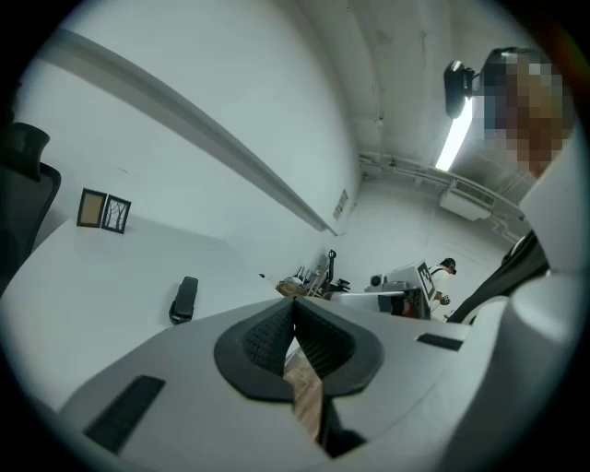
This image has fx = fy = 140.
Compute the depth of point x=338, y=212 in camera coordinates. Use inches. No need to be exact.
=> 94 inches
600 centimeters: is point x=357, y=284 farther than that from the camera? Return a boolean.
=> False
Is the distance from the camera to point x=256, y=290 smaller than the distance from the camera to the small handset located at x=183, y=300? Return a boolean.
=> False
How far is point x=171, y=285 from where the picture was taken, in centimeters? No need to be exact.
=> 35 centimeters
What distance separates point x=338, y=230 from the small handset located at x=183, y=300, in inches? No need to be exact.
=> 108 inches
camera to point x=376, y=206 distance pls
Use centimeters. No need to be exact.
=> 263 centimeters
